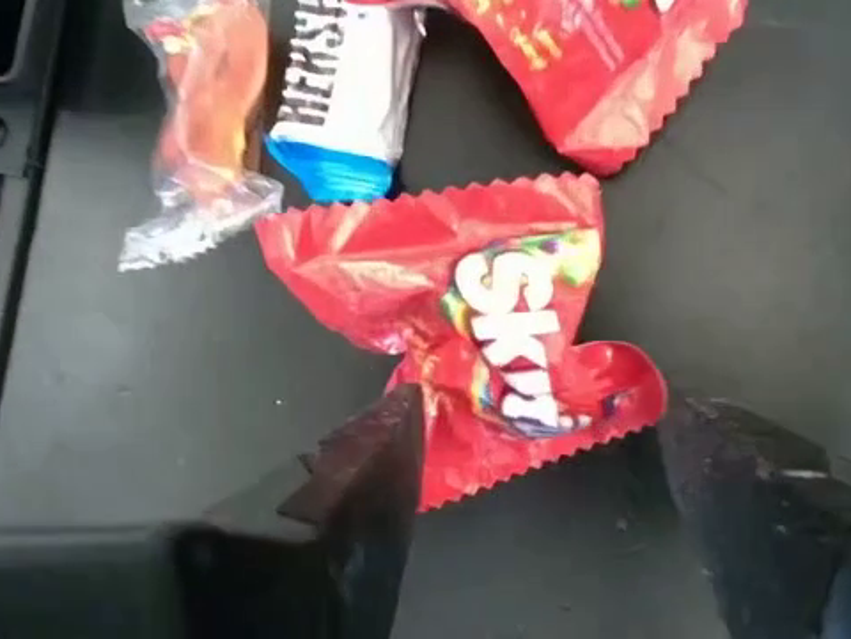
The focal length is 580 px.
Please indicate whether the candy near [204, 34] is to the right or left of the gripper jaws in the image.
Left.
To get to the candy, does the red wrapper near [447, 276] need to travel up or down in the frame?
Up.
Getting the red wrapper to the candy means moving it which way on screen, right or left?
Left.
